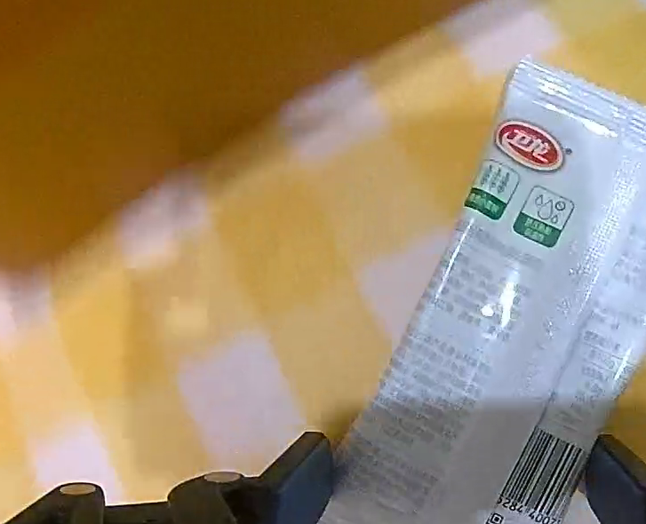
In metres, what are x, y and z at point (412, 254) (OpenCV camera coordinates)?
(0.023, -0.002, 0.170)

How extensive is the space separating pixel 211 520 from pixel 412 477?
0.062 m

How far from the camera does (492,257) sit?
13.2cm

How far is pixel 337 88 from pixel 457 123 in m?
0.036

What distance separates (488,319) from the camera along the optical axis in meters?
0.134

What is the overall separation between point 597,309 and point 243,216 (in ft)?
0.324

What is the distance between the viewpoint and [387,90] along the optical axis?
0.181 m

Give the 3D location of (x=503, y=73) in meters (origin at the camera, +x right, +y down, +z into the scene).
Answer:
(0.049, -0.053, 0.175)

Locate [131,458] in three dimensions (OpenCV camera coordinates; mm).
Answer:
(-56, 53, 176)

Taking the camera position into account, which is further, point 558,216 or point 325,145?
point 325,145

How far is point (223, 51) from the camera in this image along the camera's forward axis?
0.146 m

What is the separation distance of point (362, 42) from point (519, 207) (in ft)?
0.233

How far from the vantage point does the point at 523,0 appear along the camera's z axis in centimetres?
17.9

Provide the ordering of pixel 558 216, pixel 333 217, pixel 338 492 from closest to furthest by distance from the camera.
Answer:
1. pixel 558 216
2. pixel 338 492
3. pixel 333 217

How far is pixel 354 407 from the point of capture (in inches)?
6.53

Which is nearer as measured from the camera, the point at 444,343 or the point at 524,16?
the point at 444,343

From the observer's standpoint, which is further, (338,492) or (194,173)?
(194,173)

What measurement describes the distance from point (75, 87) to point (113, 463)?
0.103 metres

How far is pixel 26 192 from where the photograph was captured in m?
0.150

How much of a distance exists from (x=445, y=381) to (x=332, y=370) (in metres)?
0.039

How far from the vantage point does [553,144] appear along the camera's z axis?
0.124 meters

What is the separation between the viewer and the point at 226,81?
15.7 centimetres

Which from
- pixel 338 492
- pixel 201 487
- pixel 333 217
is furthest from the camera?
pixel 333 217
